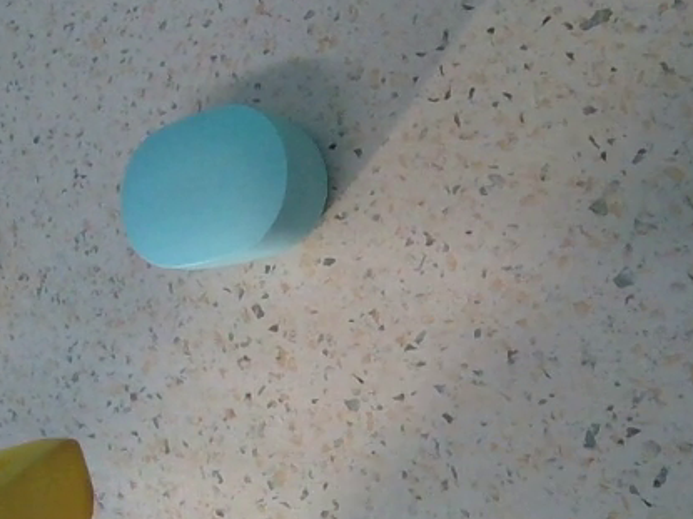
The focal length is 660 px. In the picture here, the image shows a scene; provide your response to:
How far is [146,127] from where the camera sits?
22.1 cm

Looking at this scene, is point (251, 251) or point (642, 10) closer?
point (642, 10)

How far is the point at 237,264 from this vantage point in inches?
7.86

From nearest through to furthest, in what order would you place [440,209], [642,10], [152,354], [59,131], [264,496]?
[642,10] → [440,209] → [264,496] → [152,354] → [59,131]

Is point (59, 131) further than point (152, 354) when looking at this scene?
Yes

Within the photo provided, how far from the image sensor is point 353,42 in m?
0.18

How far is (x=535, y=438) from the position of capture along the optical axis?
0.15 m

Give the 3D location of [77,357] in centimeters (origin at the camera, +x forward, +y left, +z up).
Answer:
(23.5, 9.3, -3.4)

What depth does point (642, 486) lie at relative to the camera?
0.459 feet

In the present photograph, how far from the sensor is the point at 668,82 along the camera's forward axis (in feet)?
0.45

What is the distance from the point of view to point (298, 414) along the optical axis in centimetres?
18.7

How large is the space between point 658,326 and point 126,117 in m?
0.18

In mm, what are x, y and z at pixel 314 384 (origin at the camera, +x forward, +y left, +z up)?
(184, 9, -35)

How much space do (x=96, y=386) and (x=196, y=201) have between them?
0.307 ft

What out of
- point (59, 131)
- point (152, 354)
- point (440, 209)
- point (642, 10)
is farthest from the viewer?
point (59, 131)

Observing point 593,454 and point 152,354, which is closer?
point 593,454

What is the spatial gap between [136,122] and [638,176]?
16.1 centimetres

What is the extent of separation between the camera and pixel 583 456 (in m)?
0.15

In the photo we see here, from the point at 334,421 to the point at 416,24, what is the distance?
0.11 m

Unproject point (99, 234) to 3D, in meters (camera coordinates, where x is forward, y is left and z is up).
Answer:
(0.232, 0.085, 0.009)

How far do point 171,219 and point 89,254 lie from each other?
0.07 metres

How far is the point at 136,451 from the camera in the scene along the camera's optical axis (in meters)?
0.22

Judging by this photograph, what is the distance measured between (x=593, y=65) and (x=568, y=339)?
0.210 feet
